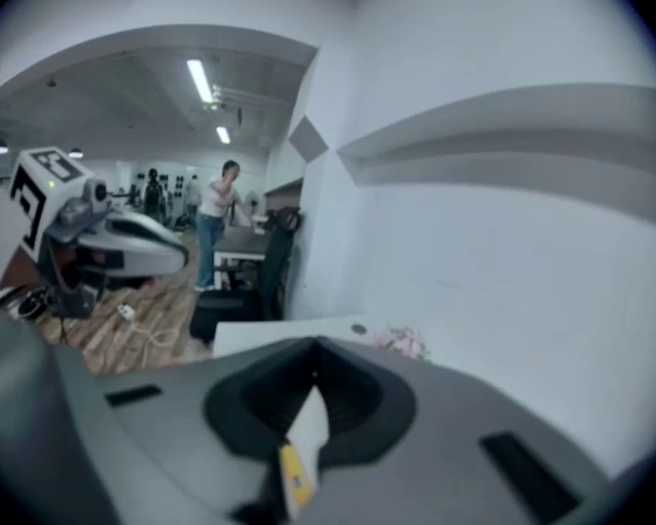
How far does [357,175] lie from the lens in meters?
0.865

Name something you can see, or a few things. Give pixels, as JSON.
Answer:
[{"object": "knife", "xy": [296, 476]}]

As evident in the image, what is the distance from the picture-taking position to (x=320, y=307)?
1.062 m

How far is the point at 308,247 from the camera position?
938 millimetres

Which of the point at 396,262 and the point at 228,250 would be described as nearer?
the point at 396,262

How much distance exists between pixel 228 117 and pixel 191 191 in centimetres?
293.2

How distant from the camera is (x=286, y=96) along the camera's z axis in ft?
7.268

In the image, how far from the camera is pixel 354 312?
0.867 meters

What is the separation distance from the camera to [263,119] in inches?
128.21

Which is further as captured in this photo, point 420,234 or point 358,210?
point 358,210

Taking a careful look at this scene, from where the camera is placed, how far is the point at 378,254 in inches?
28.69

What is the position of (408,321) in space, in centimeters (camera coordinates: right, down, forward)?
(28.0, 20.6, 56.7)

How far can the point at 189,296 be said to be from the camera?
70.77 inches

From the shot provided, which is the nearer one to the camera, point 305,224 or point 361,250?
point 361,250

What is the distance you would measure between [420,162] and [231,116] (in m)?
4.905

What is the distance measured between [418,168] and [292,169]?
159.1 cm

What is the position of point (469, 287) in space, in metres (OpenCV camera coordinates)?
(0.368, 0.069, 0.385)

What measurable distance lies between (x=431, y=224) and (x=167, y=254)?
611 millimetres
